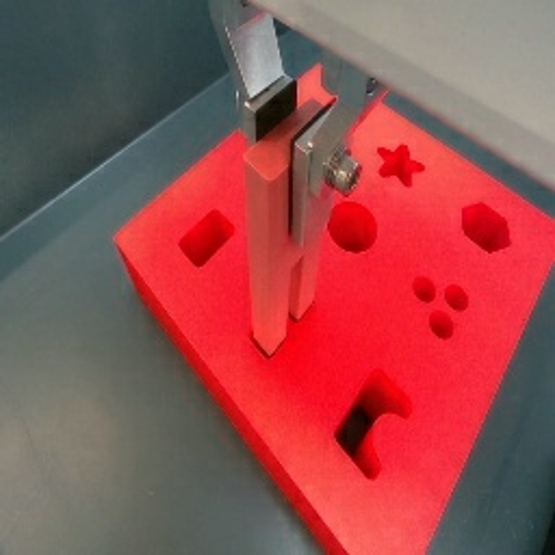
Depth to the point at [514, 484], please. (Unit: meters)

0.211 m.

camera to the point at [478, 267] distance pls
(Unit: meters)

0.222 m.

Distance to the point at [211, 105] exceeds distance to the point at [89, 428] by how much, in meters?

0.152 m.

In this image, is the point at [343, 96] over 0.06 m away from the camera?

Yes.

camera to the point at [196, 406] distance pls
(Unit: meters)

0.230 m.

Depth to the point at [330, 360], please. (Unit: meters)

0.193 m.

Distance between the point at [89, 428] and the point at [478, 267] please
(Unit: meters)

0.269 m.

